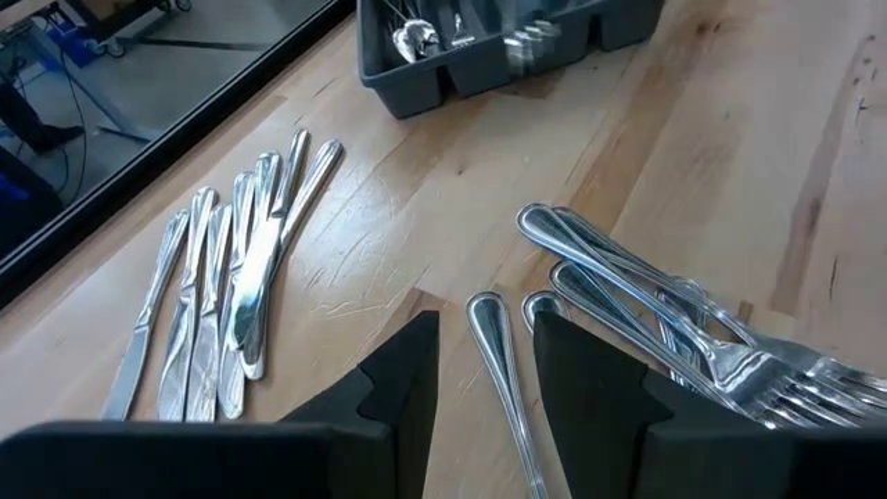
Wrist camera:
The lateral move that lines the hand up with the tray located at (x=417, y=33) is 4 cm left.
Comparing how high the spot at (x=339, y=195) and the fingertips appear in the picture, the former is higher.
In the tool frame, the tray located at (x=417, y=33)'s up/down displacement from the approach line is 10 cm up.
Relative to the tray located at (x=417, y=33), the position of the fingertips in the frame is lower.
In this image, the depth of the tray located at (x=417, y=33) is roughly 40 cm.
